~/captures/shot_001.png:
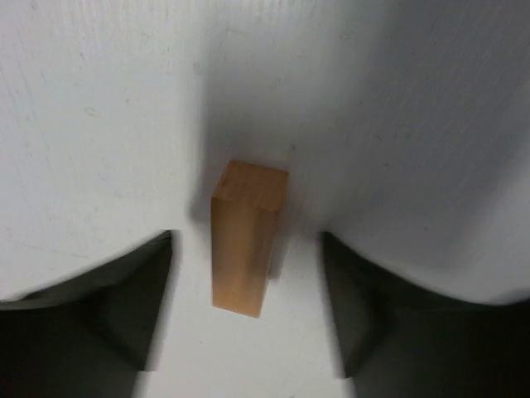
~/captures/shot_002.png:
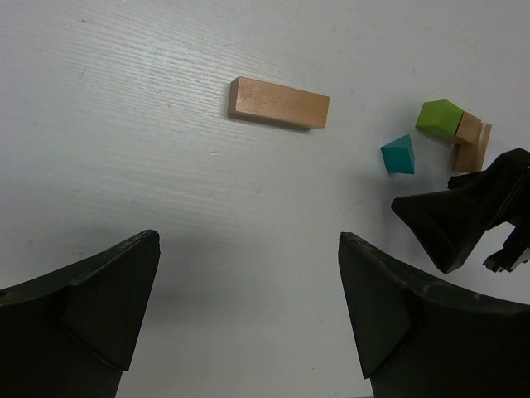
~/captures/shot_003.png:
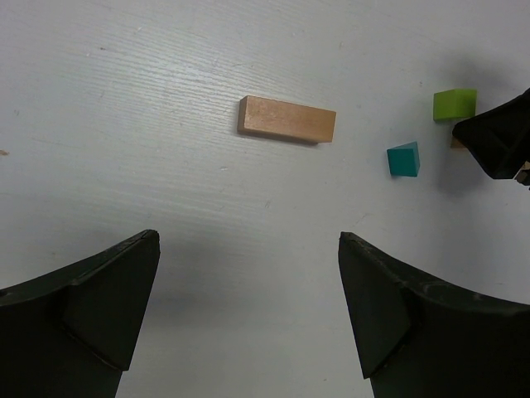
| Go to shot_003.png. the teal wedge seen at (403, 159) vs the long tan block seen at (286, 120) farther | teal wedge |
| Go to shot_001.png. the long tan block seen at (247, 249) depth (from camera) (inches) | 5 |
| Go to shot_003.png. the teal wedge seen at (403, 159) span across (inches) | 1 |
